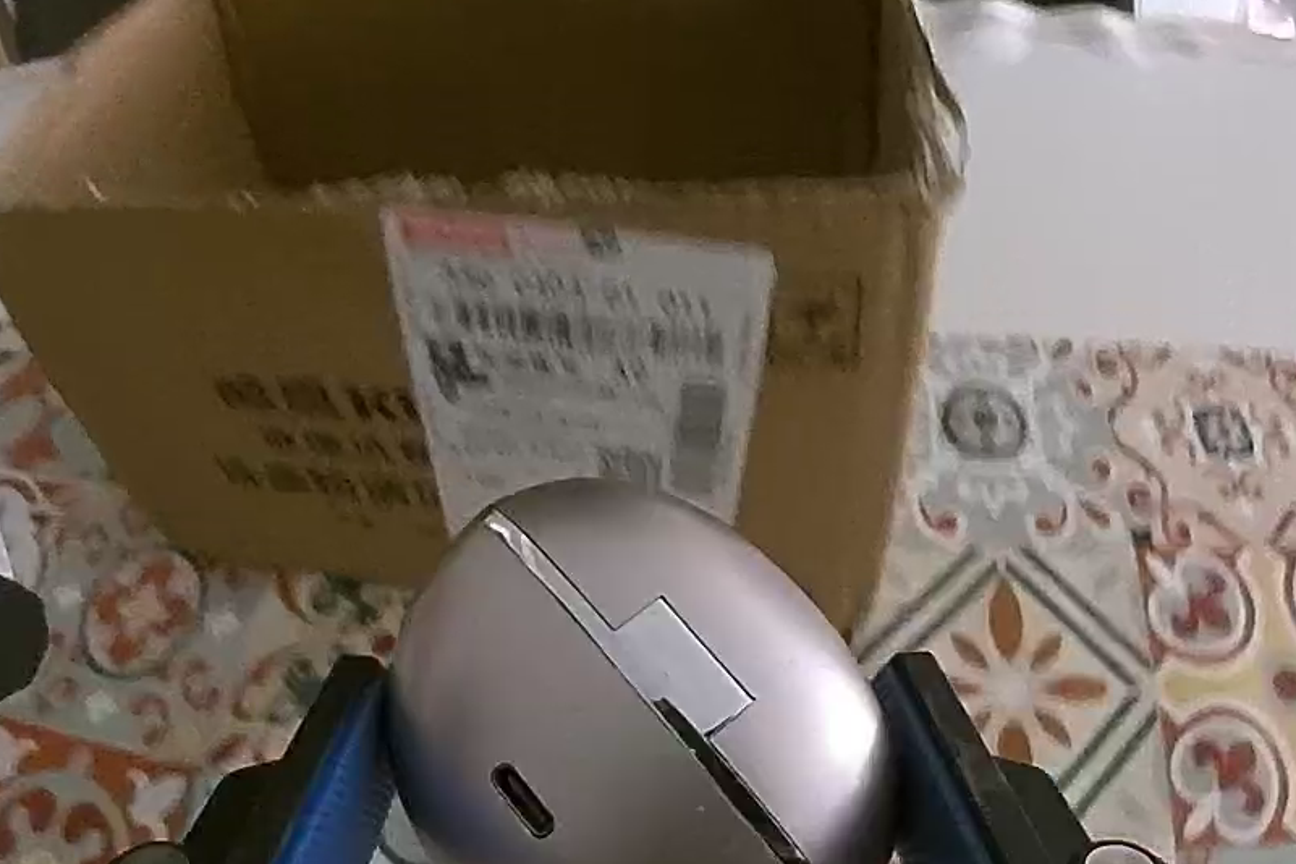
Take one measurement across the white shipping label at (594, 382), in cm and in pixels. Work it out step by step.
Real size ≈ 7.4 cm
Opposite edges: (412, 368), (755, 396)
Size in pixels = sqrt((755 - 412)^2 + (396 - 368)^2) = 344 px
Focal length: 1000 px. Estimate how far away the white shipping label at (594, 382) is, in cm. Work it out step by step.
Depth = focal length * real size / size in pixels = 1000 * 7.4 / 344 = 21.5 cm
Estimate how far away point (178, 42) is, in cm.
29.3
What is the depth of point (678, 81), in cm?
30.8
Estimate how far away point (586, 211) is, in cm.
17.6
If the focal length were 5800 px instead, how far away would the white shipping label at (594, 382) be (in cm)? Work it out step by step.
Depth = focal length * real size / size in pixels = 5800 * 7.4 / 344 = 124.8 cm
